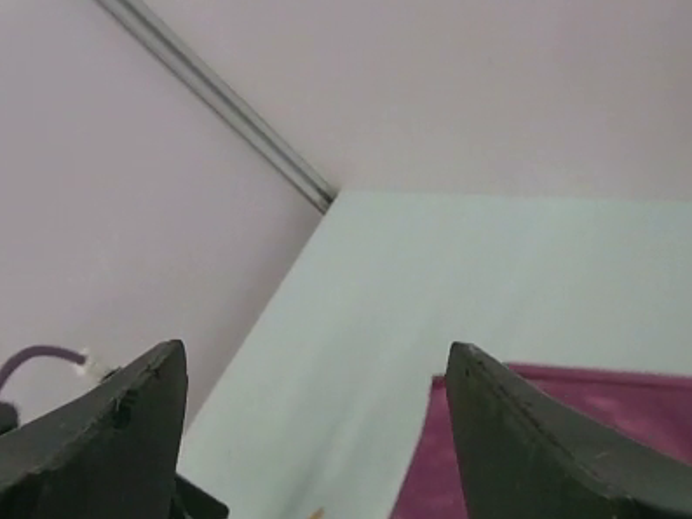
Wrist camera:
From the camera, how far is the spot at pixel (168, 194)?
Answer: 86.1 cm from the camera.
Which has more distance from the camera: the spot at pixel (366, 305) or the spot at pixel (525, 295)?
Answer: I think the spot at pixel (366, 305).
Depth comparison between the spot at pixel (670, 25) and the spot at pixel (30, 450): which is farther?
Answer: That's the spot at pixel (670, 25).
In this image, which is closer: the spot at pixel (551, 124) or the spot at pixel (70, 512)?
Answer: Closer: the spot at pixel (70, 512)
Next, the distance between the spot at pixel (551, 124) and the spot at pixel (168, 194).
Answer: It comes to 48.4 cm.
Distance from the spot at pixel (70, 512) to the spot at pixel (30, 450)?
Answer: Close to 1.1 cm.
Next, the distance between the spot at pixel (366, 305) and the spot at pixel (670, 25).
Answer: About 42.5 cm, straight-line.
